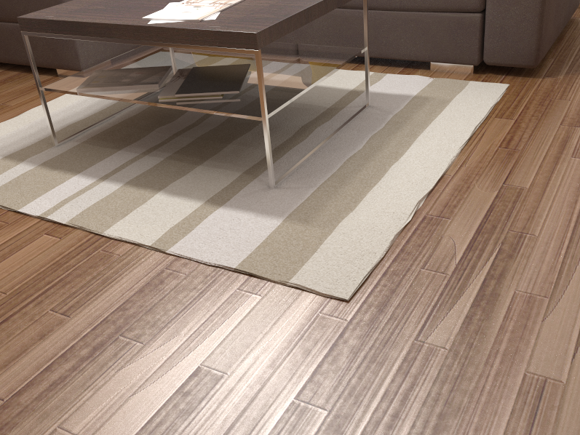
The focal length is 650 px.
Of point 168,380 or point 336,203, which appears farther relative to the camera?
point 336,203

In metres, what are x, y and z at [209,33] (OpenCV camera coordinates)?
(-0.26, -0.60, 2.08)

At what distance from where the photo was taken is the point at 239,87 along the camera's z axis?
2.39 metres

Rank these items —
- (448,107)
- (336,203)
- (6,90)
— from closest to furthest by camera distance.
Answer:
(336,203)
(448,107)
(6,90)

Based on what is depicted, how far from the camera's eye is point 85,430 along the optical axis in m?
1.40

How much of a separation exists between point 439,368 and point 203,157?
4.64 feet

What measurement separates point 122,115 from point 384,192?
146 cm

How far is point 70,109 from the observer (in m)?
3.18

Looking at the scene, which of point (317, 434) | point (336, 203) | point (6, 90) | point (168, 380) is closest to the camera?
point (317, 434)

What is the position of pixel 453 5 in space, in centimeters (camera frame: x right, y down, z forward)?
(77, -100, 302)

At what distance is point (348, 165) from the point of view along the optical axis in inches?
93.9

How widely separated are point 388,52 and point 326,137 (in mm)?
934

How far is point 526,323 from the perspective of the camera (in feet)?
5.15

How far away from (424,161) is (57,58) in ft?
7.57

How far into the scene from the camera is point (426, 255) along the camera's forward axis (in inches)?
73.0

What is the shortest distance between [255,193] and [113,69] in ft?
3.17

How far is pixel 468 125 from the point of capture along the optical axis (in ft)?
8.55

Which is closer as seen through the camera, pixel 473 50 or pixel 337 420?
pixel 337 420

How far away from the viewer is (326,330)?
1.61 m

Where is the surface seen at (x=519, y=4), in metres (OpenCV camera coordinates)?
(1.04, -0.96, 2.88)

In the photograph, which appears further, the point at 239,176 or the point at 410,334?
the point at 239,176

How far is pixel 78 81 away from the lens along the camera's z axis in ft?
8.81

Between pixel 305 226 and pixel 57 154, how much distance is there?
49.3 inches
